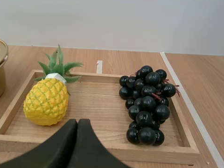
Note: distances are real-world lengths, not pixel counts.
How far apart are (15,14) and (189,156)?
0.463 metres

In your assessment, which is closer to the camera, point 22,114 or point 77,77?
point 22,114

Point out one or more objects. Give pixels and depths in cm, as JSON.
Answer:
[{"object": "wooden tray", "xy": [98, 113], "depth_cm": 28.8}, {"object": "yellow pineapple", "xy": [46, 101], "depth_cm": 22.4}]

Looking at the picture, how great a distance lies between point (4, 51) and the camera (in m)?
0.289

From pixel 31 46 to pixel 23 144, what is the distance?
328mm

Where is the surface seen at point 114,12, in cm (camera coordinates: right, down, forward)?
(0.6, -17.1, 42.6)

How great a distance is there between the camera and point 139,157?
0.234 m

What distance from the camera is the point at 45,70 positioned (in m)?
0.281

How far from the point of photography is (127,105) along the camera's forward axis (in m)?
0.288

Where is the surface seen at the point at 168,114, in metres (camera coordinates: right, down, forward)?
(0.071, 0.039, 0.238)

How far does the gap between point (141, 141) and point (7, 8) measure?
42.8 centimetres

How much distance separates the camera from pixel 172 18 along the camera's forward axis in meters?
0.440

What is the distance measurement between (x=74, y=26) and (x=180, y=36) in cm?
26.7

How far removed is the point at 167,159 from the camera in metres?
0.236

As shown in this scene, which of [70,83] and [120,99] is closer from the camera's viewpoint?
[120,99]

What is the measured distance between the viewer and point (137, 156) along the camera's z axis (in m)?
0.233

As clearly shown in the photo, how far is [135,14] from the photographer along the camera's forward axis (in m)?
0.431
